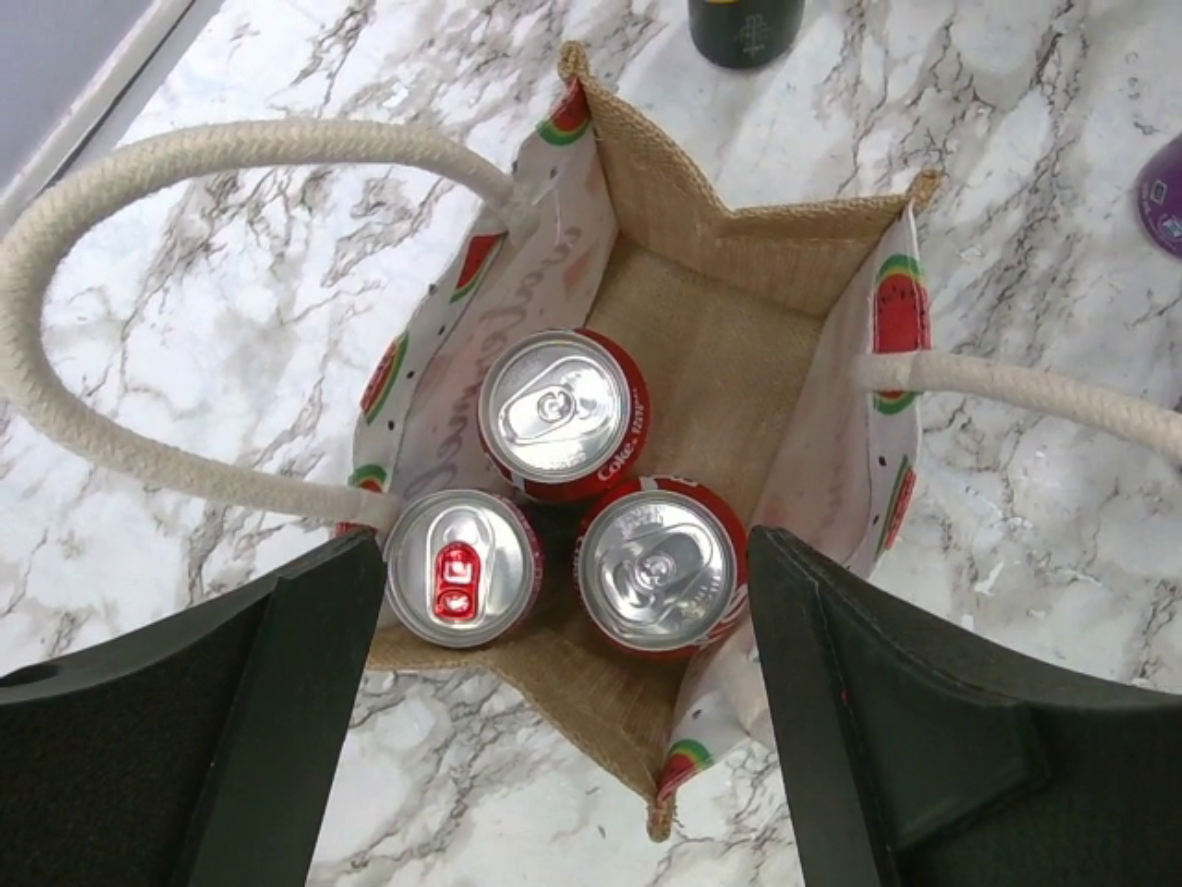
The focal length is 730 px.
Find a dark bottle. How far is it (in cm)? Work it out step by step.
Pixel: (735, 32)
Edges: (691, 34), (796, 34)
Apparent size = 796 − 691 = 105 px
Actual size ≈ 5.1 cm
Distance = focal length × actual size / apparent size = 730 × 5.1 / 105 = 35.5 cm
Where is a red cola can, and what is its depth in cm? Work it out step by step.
Pixel: (564, 396)
Edges: (479, 415), (649, 415)
Apparent size = 649 − 479 = 170 px
Actual size ≈ 6.1 cm
Distance = focal length × actual size / apparent size = 730 × 6.1 / 170 = 26.2 cm
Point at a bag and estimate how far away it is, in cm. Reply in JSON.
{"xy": [772, 324], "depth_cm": 35.7}
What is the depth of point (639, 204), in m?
0.298
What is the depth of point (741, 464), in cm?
35.4
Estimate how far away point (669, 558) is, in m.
0.244
